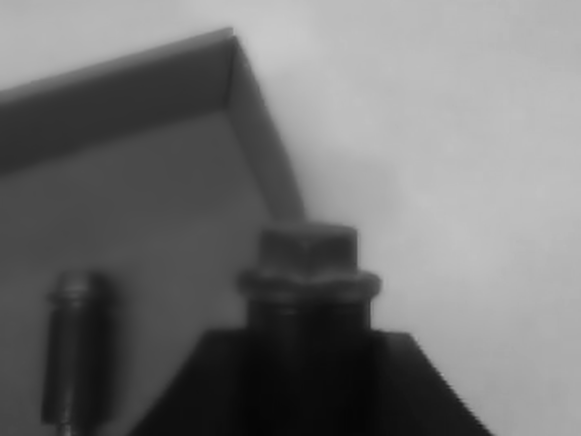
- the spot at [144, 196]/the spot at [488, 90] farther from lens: the spot at [488, 90]
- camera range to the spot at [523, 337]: 29.9 cm
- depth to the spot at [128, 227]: 28.7 cm
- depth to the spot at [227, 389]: 9.7 cm
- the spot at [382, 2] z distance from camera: 35.2 cm
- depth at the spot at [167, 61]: 24.9 cm
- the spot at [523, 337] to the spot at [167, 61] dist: 16.3 cm
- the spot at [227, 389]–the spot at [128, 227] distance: 19.8 cm
